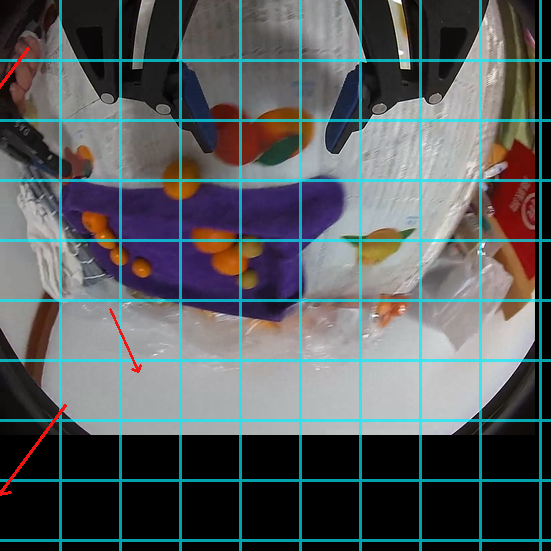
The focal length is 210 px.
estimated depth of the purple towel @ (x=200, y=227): 16.4 cm
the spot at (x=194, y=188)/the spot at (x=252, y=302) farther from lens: the spot at (x=252, y=302)
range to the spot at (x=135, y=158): 17.1 cm
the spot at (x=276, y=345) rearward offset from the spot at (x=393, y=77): 25.4 cm
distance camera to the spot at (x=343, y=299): 27.8 cm
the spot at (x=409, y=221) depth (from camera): 18.4 cm
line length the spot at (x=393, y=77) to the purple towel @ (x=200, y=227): 16.4 cm
